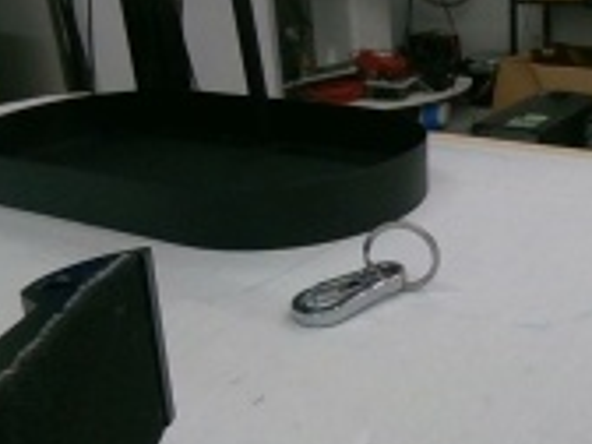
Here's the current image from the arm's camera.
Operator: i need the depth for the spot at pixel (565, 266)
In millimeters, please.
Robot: roughly 302 mm
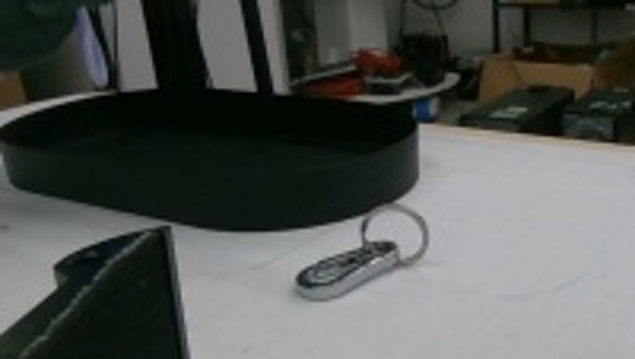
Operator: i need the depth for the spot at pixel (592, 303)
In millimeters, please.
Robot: roughly 249 mm
